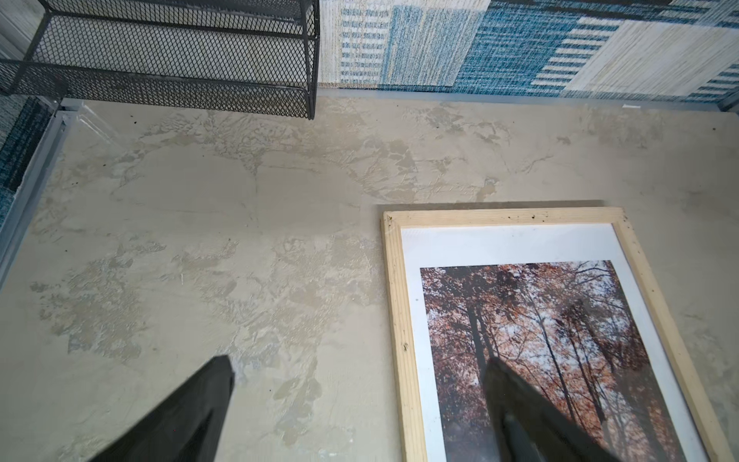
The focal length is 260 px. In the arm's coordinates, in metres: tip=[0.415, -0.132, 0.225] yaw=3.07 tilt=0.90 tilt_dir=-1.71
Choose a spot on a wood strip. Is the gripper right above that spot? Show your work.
Wood strip: pixel (404, 349)
Going straight down, the gripper lands at: (338, 359)
Error right in the picture ≈ 0.073 m
Error up in the picture ≈ 0.008 m
Picture right, in the arm's axes = (cos(yaw), sin(yaw)) = (cos(3.07), sin(3.07)) = (-0.997, 0.072)
Picture up, in the arm's axes = (-sin(yaw), cos(yaw)) = (-0.072, -0.997)
Move = error right * picture right + error up * picture up = 0.073 * (-0.997, 0.072) + 0.008 * (-0.072, -0.997) = (-0.073, -0.003) m
Goal = tip + move = (0.415, -0.132) + (-0.073, -0.003) = (0.342, -0.135) m
Distance to move = sqrt((-0.073)^2 + (-0.003)^2) = 0.073 m
Lined up (within 0.02 m)? 0.073 >= 0.02, so no
